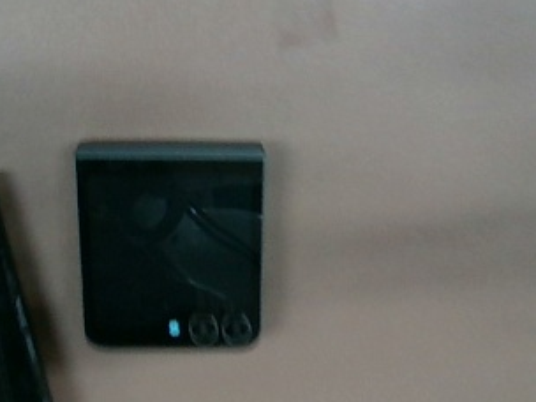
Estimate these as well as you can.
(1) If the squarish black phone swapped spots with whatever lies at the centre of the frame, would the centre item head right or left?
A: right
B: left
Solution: B: left
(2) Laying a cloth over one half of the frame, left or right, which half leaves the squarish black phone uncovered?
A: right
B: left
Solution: A: right
